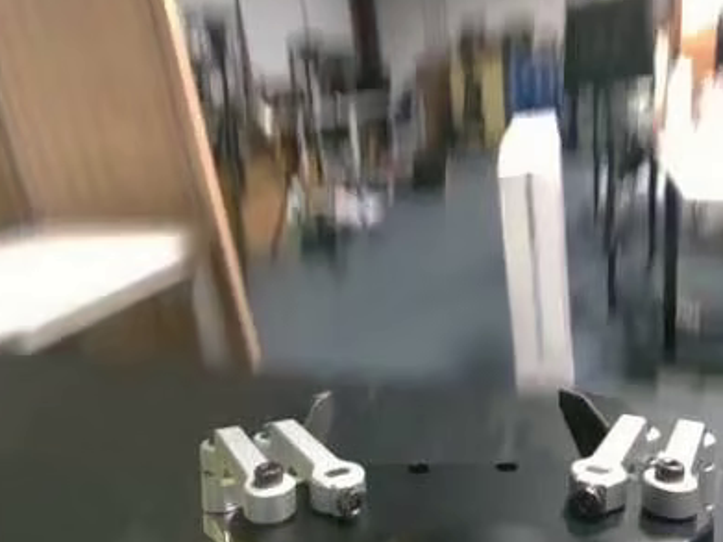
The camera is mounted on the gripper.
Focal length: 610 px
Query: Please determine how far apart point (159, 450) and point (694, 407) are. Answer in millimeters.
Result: About 433 mm
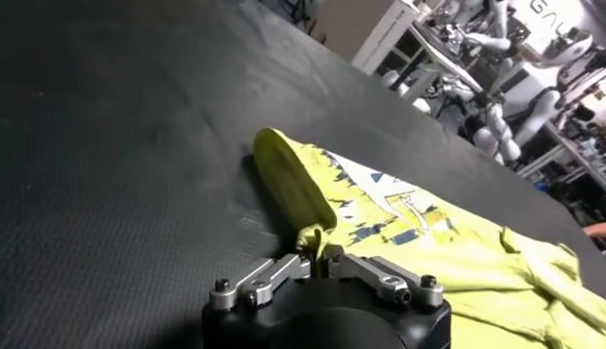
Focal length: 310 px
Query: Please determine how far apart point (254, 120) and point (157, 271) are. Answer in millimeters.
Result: About 160 mm
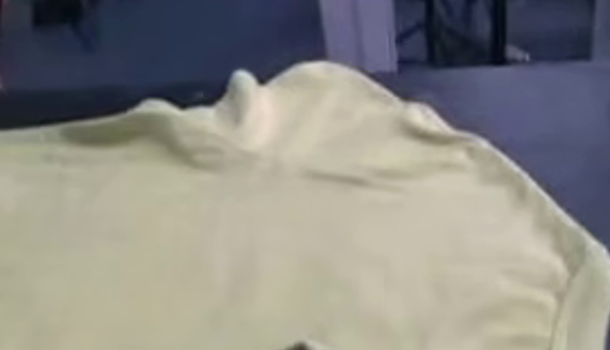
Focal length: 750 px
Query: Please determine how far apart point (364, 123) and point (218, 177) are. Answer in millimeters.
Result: About 103 mm
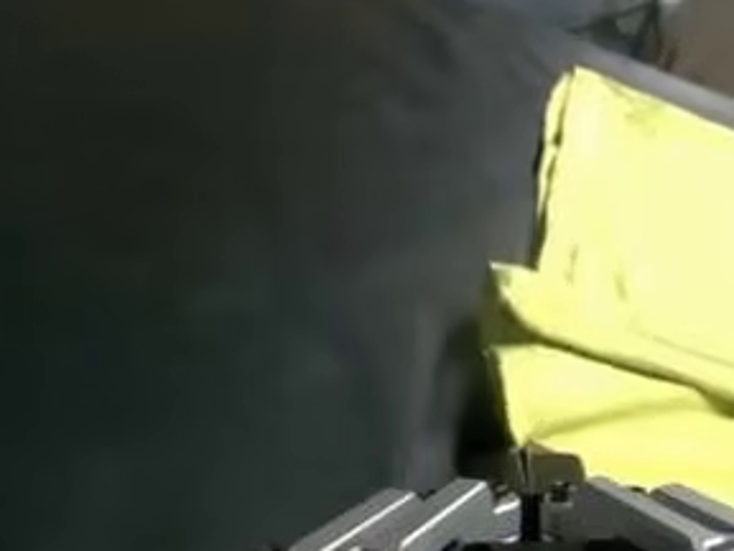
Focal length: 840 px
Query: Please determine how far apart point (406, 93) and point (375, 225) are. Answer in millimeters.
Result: About 134 mm
